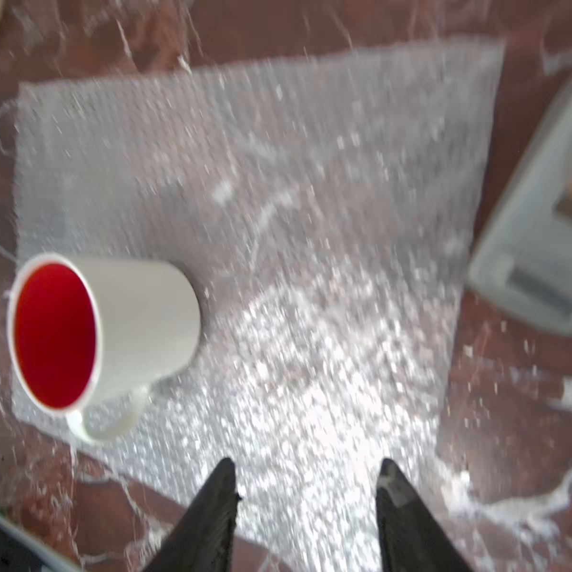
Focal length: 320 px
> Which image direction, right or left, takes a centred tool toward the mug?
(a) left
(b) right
(a) left
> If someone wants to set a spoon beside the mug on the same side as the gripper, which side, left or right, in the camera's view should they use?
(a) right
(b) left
(a) right
